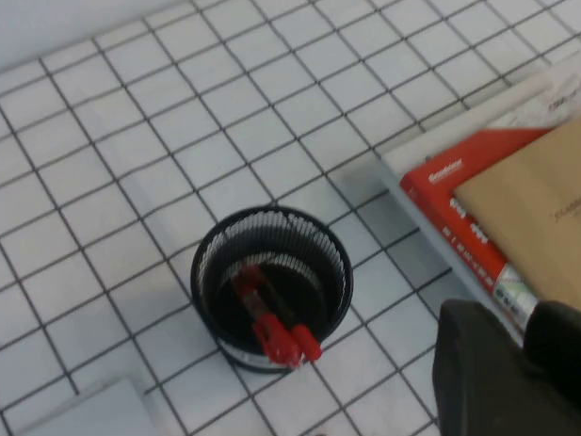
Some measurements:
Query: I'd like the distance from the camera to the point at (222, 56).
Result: 19.9 inches.
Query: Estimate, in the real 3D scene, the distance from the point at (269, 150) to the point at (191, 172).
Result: 2.6 inches.
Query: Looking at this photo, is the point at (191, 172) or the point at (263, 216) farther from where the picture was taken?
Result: The point at (191, 172).
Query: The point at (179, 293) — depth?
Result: 16.2 inches.
